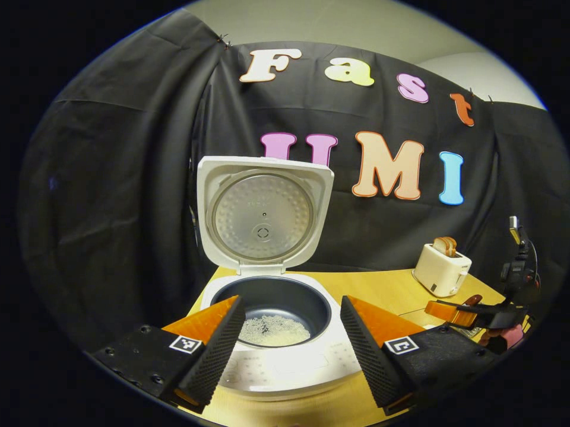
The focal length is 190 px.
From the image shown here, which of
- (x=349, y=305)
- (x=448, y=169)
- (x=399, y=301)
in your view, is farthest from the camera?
(x=448, y=169)

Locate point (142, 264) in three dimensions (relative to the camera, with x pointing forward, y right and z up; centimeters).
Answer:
(44.3, -44.3, -17.5)

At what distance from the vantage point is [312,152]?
0.695 m

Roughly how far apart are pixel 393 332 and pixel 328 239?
69.6cm

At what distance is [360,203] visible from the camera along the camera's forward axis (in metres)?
0.708

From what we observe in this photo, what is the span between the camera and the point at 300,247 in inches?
14.44

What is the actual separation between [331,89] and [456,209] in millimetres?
836

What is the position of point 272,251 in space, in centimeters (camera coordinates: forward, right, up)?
(36.0, -2.4, -8.3)

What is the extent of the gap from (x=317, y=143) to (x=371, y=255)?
0.589 metres

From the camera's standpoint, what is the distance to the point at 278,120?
685 millimetres

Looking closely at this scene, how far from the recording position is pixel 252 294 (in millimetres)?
341

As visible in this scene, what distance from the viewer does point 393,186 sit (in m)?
0.670

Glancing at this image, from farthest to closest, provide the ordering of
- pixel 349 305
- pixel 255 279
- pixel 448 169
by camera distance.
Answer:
pixel 448 169
pixel 255 279
pixel 349 305

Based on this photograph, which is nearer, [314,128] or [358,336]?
[358,336]

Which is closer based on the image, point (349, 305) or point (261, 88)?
point (349, 305)

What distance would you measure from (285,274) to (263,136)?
1.973ft

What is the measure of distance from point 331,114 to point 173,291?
100.7cm

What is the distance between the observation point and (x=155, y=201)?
0.524 meters

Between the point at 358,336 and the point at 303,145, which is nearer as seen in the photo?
the point at 358,336

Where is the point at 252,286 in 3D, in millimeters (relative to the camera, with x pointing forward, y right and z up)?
(335, -63, -157)

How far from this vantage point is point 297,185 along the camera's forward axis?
1.029 feet

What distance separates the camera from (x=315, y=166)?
30.6cm

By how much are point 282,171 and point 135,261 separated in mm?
501
